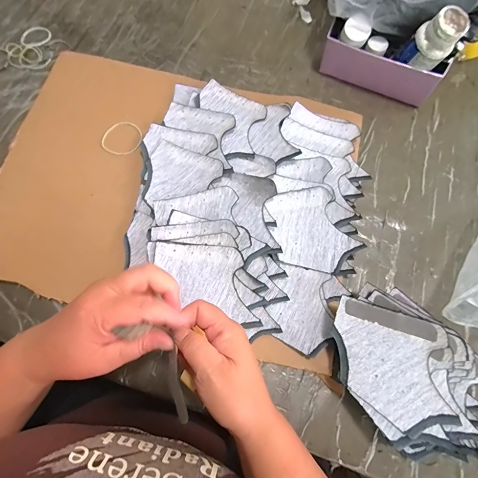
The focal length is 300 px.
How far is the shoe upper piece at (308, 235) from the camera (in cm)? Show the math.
Edges: (281, 193), (332, 273)
Real span: about 11.8 cm
Span in the image = sqrt((332 - 281)^2 + (273 - 193)^2) = 95 px
Depth = focal length * real span / span in the image = 300 * 11.8 / 95 = 37.3 cm
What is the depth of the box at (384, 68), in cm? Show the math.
Edges: (326, 39), (443, 78)
Real span: about 18.2 cm
Span in the image = sqrt((443 - 326)^2 + (78 - 39)^2) = 123 px
Depth = focal length * real span / span in the image = 300 * 18.2 / 123 = 44.4 cm
